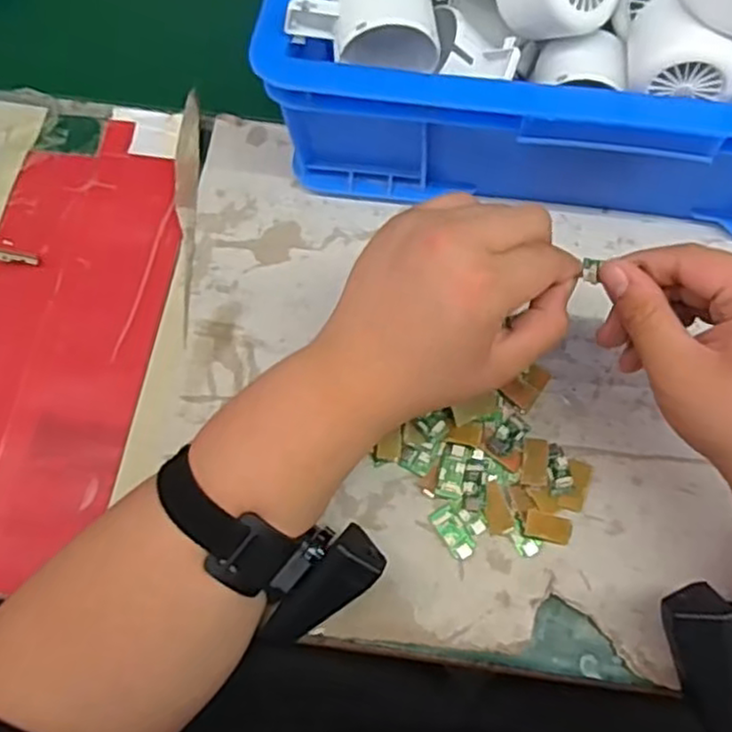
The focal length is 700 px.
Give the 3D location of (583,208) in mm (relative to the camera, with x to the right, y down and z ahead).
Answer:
(156, -112, 486)

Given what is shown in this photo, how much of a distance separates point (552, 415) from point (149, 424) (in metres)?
0.256

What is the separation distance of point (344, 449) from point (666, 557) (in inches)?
8.26

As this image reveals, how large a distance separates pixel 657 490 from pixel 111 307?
373 mm

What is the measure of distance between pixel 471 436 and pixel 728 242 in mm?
228

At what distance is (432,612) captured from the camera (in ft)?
1.306

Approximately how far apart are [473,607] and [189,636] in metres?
0.156

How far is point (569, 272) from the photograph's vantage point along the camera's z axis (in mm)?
337

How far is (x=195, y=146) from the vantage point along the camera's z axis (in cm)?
51.0

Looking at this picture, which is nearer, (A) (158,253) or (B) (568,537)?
(B) (568,537)

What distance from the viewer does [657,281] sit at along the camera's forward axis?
1.073ft

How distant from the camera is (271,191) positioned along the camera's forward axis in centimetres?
50.3

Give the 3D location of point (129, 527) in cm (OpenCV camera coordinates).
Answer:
(-11.5, 8.0, 35.2)

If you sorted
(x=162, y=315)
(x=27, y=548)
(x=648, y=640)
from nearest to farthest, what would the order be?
(x=648, y=640)
(x=27, y=548)
(x=162, y=315)

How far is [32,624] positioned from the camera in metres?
0.348

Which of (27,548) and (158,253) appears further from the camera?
(158,253)

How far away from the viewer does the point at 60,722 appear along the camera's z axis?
0.339 metres

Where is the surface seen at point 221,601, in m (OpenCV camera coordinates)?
(-0.072, 0.120, 0.360)

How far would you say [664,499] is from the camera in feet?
1.350

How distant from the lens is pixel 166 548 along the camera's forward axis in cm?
34.6

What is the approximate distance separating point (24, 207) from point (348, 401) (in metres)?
0.324

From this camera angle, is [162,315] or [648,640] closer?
[648,640]

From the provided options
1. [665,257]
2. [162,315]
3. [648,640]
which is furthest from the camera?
[162,315]
